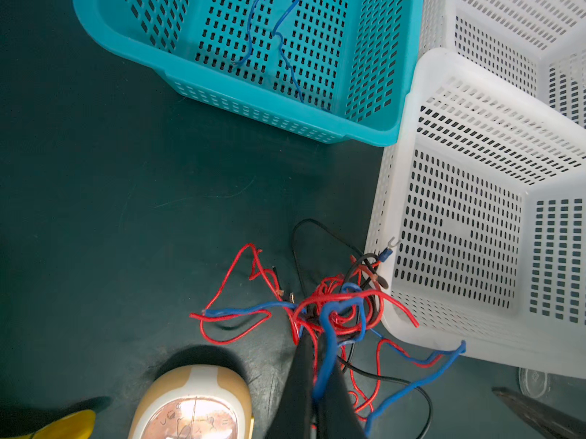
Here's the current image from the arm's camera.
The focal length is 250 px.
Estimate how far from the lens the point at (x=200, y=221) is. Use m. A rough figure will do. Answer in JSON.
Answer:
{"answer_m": 0.27}
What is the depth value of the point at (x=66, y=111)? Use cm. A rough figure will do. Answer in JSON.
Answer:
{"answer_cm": 25}
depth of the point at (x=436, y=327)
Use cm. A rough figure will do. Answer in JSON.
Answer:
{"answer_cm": 22}
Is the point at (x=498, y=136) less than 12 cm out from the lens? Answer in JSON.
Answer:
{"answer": false}
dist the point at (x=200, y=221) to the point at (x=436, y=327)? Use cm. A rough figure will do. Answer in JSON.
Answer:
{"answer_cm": 25}
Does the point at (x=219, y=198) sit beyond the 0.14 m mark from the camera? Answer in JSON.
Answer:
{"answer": true}
